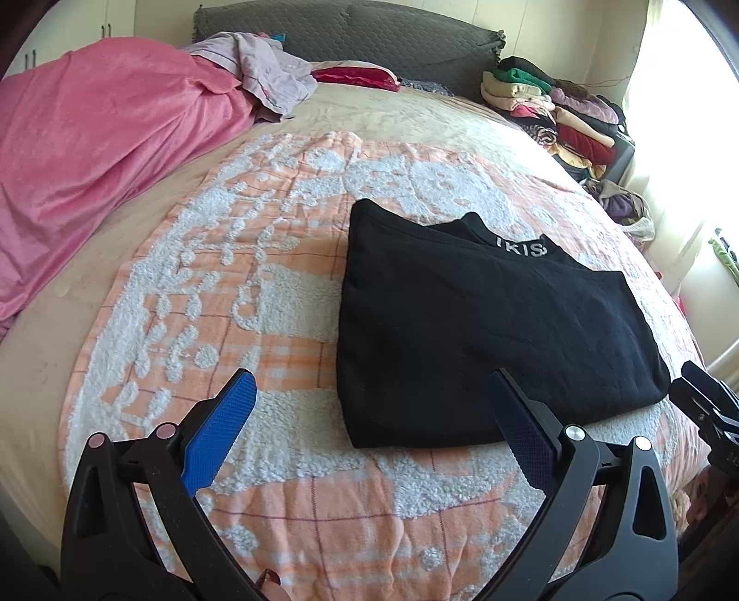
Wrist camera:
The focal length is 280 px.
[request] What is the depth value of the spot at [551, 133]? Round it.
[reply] 47 in
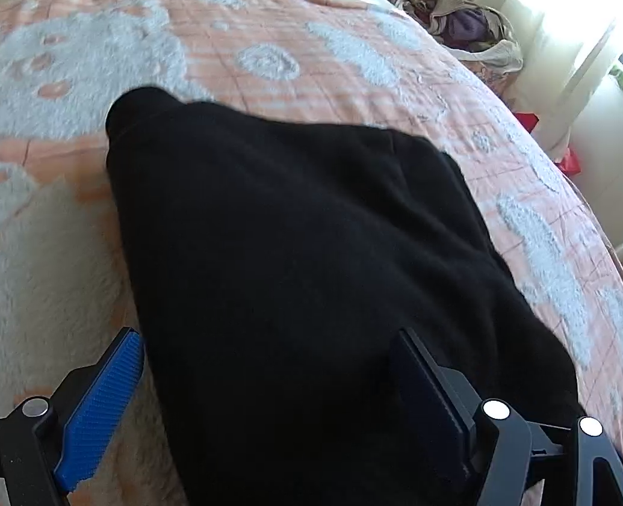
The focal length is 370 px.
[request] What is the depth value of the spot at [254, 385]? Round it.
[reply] 4 in
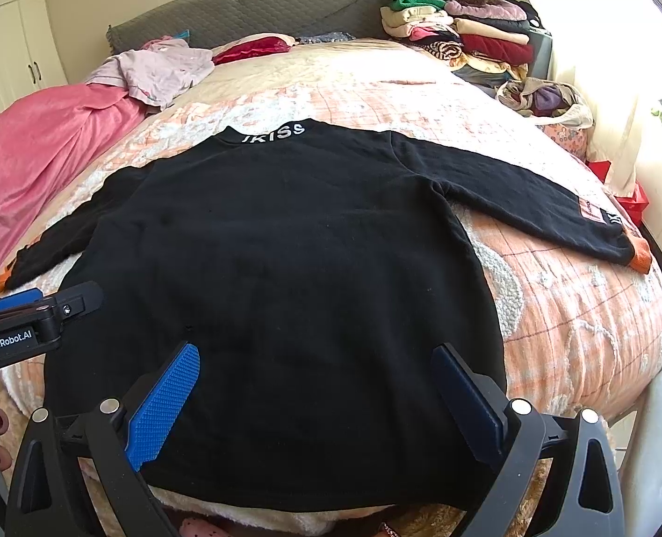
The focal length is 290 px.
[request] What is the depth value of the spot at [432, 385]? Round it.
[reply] 7 in
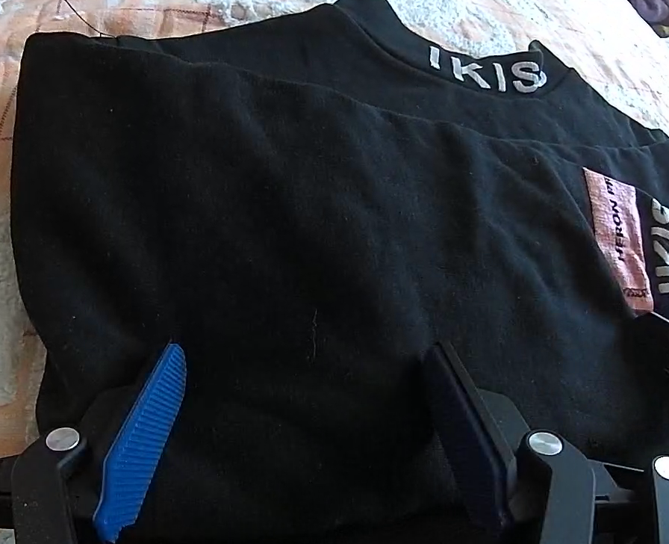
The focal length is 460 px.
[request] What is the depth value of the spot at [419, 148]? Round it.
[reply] 6 in
